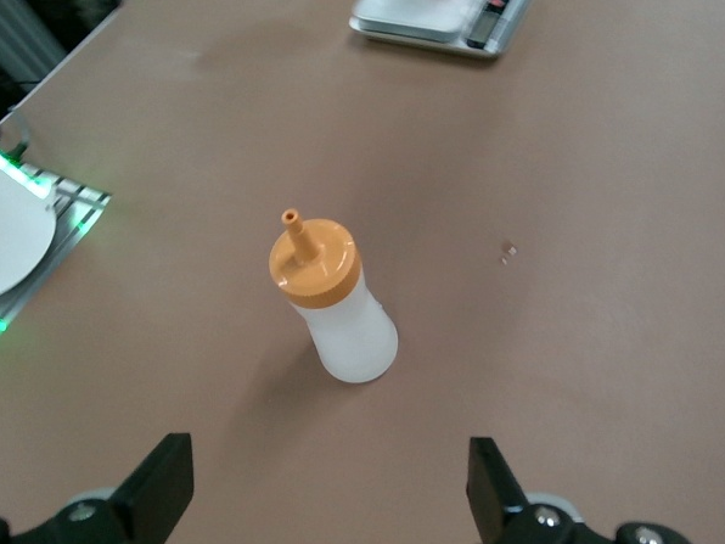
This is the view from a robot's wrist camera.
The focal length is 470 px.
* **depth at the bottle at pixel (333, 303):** 292mm.
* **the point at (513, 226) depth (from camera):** 450mm.
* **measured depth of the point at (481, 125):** 519mm.
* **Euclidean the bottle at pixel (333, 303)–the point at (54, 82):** 668mm.
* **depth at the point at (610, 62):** 535mm.
